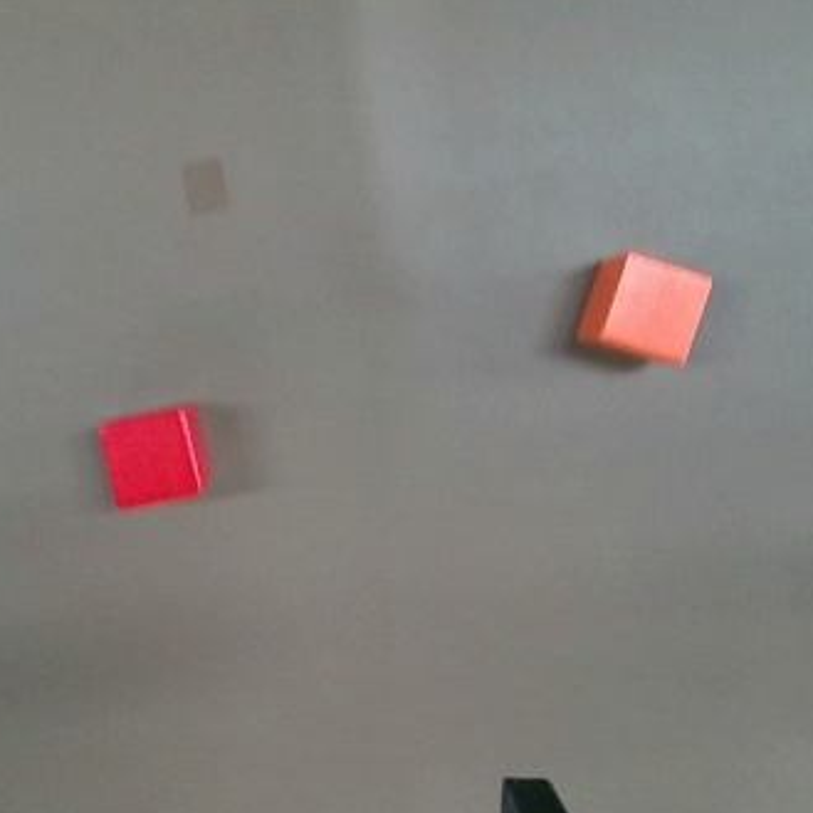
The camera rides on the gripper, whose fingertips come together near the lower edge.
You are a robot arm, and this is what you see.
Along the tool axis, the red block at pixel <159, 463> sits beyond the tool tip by 14.6 inches.
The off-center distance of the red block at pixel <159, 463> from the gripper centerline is 2.4 inches left.
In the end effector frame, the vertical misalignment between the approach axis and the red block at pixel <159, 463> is 0.6 inches up.
